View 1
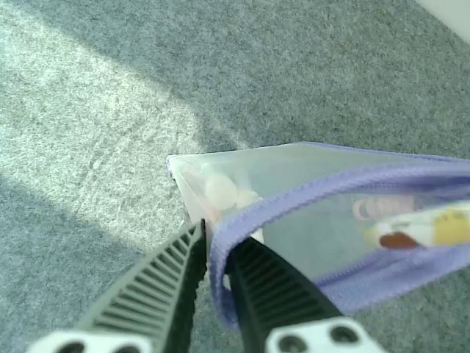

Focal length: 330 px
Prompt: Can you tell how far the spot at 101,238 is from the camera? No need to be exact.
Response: 27 centimeters, roughly.

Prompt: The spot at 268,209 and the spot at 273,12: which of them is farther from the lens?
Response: The spot at 273,12 is the more distant one.

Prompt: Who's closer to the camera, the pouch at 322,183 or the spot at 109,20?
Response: The pouch at 322,183, it seems.

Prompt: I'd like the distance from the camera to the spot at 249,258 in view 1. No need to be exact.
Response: Around 11 centimeters.

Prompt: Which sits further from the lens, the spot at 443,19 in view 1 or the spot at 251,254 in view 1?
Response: That would be the spot at 443,19 in view 1.

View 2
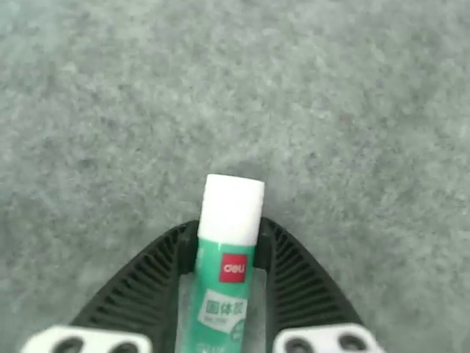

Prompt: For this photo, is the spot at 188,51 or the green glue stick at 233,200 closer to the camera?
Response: The nearer one is the green glue stick at 233,200.

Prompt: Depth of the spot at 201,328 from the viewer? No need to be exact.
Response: About 10 centimeters.

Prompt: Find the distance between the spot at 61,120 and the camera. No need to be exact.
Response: It's roughly 12 centimeters from the lens.

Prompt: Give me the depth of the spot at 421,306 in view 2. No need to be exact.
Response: About 13 centimeters from the camera.

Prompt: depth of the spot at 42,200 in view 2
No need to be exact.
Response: Depth: 12 centimeters.

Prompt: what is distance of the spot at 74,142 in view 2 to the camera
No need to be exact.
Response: I'd estimate 12 centimeters.

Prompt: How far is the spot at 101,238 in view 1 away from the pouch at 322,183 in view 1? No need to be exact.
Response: I get 22 centimeters.

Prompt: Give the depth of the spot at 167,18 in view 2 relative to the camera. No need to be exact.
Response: Depth: 12 centimeters.

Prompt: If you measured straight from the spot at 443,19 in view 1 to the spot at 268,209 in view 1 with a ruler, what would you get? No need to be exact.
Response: roughly 43 centimeters

